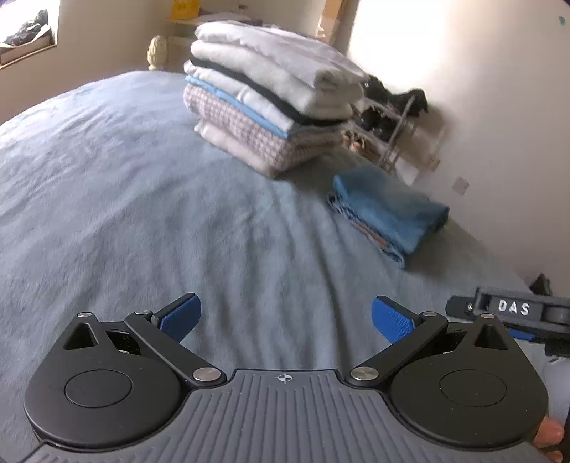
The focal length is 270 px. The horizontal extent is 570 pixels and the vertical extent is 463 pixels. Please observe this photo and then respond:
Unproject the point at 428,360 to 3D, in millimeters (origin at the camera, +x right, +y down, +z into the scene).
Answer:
(41, 37, 63)

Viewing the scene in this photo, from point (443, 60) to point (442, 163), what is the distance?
0.613 metres

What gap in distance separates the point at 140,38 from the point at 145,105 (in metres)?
1.110

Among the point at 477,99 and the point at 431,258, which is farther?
the point at 477,99

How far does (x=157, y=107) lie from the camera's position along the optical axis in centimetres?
58.1

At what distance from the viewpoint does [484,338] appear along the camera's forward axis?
76 millimetres

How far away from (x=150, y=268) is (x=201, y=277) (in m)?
0.067

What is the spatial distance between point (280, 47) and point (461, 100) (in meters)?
1.289

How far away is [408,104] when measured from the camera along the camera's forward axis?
1.085m

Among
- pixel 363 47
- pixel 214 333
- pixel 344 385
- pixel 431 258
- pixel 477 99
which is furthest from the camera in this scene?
pixel 363 47

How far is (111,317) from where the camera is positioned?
24.5 centimetres

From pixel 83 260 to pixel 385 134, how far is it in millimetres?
1375

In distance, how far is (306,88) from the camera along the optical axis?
34.6cm

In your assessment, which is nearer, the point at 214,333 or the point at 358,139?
the point at 214,333

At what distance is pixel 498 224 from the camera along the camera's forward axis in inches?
49.90

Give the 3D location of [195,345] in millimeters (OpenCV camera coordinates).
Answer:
(-98, 119, 257)

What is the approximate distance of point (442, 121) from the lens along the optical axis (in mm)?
1209

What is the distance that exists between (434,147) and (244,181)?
1.330 m

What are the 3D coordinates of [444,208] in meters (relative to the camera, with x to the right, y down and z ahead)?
(0.327, -0.054, 0.481)

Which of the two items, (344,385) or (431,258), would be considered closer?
(344,385)

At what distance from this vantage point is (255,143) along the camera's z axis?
44.4 cm

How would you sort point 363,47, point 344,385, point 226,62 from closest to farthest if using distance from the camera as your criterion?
point 344,385 → point 226,62 → point 363,47

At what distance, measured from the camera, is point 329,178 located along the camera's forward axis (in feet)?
1.757
